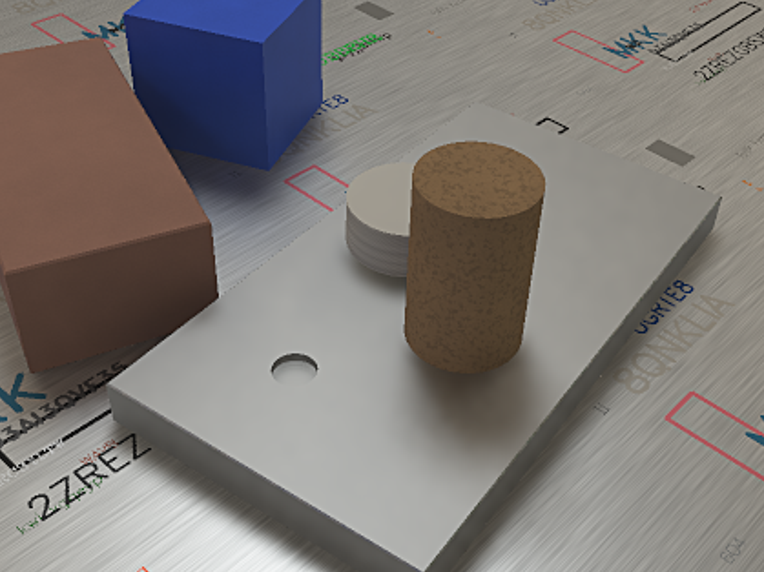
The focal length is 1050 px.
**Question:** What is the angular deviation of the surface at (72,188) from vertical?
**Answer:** about 90°

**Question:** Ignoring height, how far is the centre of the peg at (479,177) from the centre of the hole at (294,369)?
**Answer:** about 5.7 centimeters

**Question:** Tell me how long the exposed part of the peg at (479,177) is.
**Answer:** about 6.2 centimeters

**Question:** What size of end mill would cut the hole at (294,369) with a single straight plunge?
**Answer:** about 1.4 centimeters

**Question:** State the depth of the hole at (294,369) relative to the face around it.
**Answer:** about 0.3 centimeters

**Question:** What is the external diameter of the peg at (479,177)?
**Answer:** about 3.9 centimeters

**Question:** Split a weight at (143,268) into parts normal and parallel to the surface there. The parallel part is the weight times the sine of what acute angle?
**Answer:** about 90°

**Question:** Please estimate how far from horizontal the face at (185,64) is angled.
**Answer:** about 90°

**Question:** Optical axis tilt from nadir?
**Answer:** about 49°

